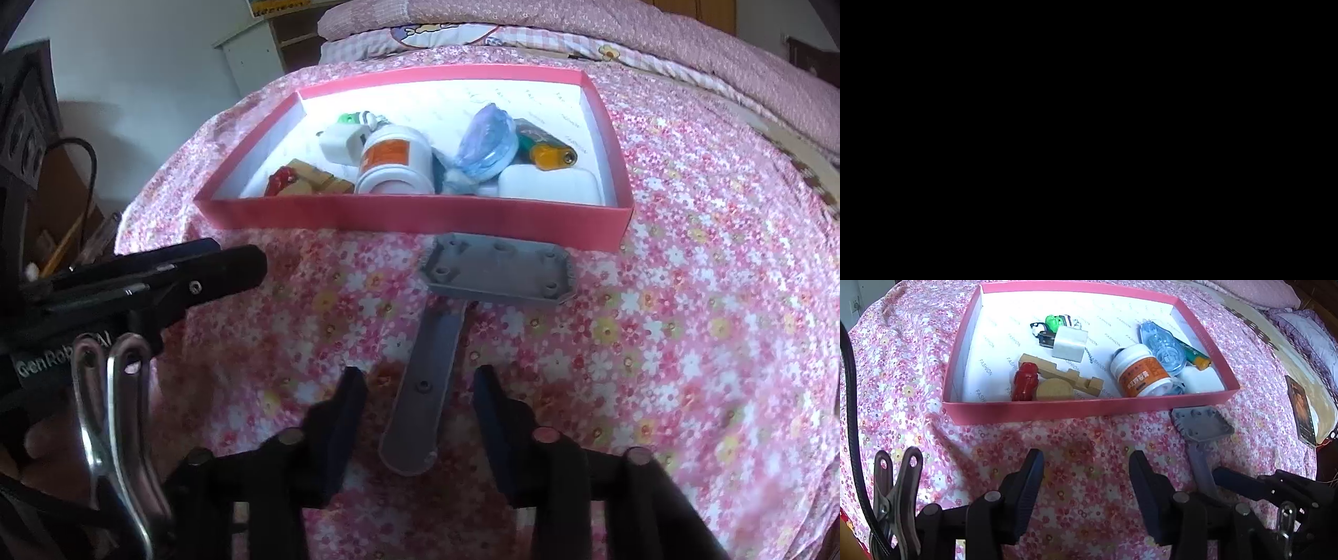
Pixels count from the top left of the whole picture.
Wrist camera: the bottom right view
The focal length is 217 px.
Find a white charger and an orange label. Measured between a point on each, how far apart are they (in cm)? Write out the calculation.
White charger: at (1071, 343), depth ~ 18.9 cm
Orange label: at (1141, 371), depth ~ 16.6 cm
Gap across the image ~ 6.4 cm
Depth gap = 18.9 - 16.6 = 2.3 cm
Distance = sqrt(gap across the image**2 + depth gap**2) = sqrt(6.4**2 + 2.3**2) = 6.8 cm
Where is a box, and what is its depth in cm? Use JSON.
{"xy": [1091, 410], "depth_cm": 16.7}
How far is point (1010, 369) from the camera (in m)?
0.189
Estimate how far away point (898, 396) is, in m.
0.143
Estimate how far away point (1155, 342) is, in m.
0.225
